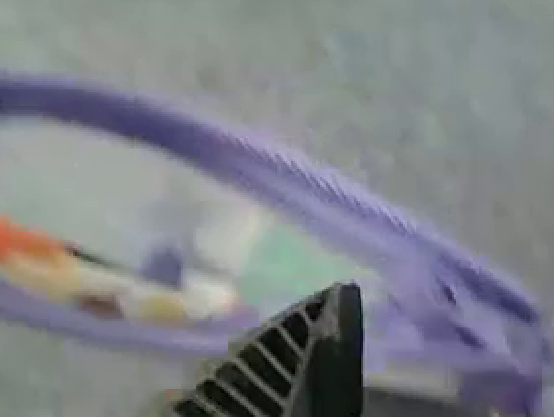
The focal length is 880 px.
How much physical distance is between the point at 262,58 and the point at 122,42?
6.8 centimetres

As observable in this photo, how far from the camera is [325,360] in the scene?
0.11m

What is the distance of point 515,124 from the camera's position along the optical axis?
405 mm

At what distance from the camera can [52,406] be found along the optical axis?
0.34 meters

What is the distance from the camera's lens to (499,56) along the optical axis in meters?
0.43

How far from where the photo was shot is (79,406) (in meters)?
0.34

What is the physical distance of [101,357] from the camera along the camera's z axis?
353 millimetres

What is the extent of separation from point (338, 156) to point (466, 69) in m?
0.08

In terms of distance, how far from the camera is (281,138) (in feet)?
1.34

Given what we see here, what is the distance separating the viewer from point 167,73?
0.43 meters

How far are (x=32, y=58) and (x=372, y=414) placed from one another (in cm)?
23.9

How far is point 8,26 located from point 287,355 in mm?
386

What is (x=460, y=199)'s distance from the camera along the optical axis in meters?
0.38

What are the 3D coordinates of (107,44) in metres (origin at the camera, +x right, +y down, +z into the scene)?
(-0.082, -0.080, 0.448)

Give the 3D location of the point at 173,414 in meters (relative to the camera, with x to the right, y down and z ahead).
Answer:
(-0.010, 0.021, 0.097)

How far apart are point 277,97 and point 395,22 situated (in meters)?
0.08

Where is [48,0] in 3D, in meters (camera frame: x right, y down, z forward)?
(-0.114, -0.105, 0.469)
